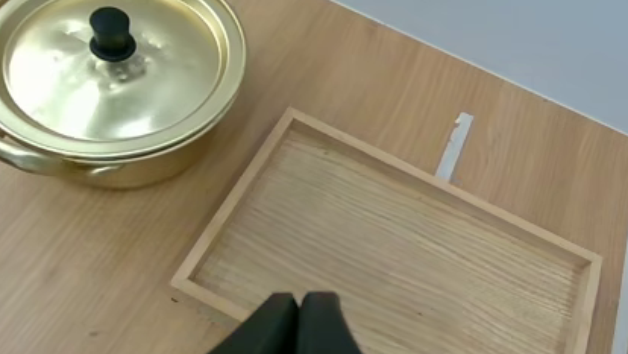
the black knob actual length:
3 centimeters
